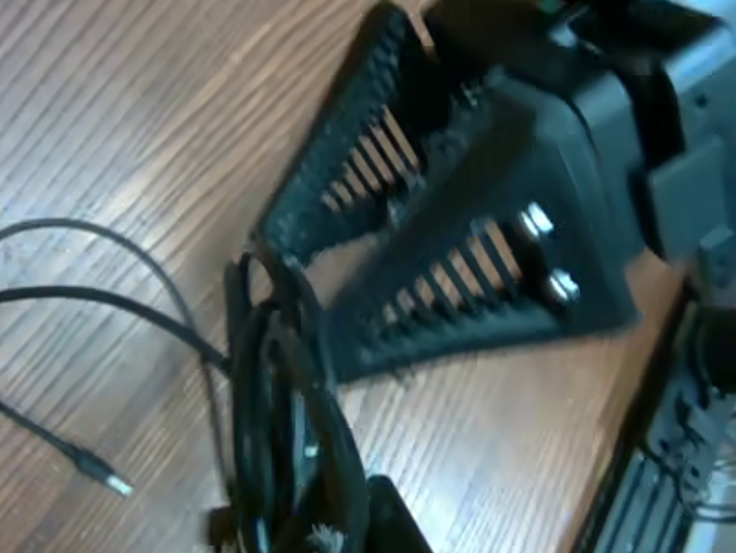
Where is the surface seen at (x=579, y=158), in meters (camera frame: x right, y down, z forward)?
(0.040, -0.022, 0.115)

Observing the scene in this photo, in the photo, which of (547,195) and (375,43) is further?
(375,43)

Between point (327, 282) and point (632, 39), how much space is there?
0.798 feet

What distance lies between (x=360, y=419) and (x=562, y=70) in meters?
0.27

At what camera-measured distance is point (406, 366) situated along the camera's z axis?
0.15 metres

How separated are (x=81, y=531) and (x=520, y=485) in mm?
262

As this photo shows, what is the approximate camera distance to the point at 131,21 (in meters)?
0.33

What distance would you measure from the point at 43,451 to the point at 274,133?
0.683 ft

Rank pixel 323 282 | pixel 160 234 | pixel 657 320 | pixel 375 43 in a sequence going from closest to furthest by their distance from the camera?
pixel 375 43 → pixel 160 234 → pixel 323 282 → pixel 657 320

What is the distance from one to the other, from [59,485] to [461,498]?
229 millimetres

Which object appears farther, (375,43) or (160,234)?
(160,234)

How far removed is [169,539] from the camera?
0.30 meters

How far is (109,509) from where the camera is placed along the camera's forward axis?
0.29 m

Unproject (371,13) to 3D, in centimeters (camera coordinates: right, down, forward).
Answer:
(0.1, -7.3, 16.7)

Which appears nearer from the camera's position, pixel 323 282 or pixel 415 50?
pixel 415 50

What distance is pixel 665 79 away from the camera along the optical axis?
111 millimetres

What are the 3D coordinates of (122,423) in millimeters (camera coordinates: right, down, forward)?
(-123, 74, 295)

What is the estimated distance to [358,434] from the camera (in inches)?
13.68

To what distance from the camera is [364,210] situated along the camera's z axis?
185 mm

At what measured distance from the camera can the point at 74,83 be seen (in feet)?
1.01

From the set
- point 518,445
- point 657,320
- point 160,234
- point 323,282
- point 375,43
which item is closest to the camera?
point 375,43

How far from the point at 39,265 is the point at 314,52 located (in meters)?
0.20

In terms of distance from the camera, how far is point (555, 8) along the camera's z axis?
0.434 feet
